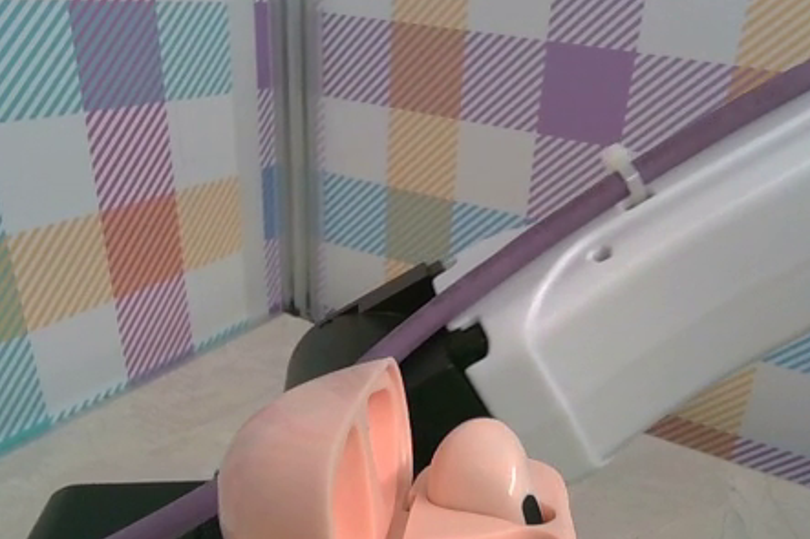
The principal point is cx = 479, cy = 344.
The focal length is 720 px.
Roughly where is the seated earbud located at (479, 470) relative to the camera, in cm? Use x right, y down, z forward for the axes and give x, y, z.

0.0, 1.5, 8.6

